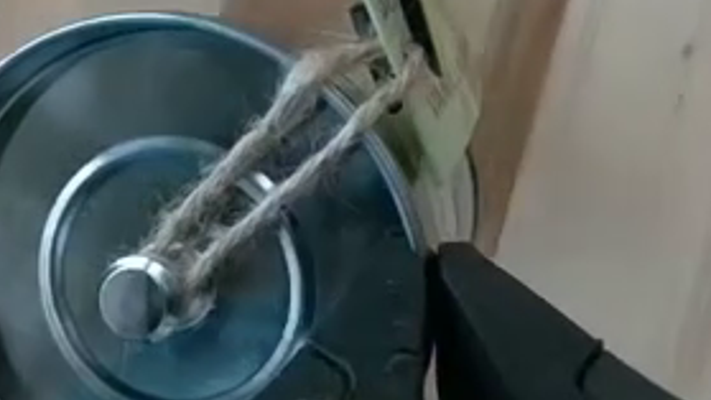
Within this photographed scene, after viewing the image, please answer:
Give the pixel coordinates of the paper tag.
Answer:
(424, 143)

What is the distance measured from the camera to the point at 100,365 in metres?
0.13

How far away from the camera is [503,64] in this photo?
207 mm

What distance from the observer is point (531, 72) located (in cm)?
20.6

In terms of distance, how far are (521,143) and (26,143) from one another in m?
0.12

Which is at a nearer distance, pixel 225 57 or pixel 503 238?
pixel 225 57

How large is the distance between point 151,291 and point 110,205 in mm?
19

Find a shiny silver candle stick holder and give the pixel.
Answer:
[113, 286]

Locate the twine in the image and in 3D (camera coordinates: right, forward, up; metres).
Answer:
(248,156), at (-0.015, 0.114, 0.006)

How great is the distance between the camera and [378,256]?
0.327ft

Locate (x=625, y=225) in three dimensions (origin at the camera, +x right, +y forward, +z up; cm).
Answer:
(6.7, 20.7, -0.6)

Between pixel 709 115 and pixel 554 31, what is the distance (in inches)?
1.66

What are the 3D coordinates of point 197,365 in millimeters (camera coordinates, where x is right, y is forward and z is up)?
(-23, 124, -24)

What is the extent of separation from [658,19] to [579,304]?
0.07 meters

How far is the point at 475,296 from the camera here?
8.7 cm

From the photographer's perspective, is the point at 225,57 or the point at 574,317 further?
the point at 574,317

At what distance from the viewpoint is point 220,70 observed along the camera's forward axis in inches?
4.75

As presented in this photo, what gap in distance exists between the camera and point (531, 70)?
206mm

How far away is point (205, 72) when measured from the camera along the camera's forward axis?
0.397 ft
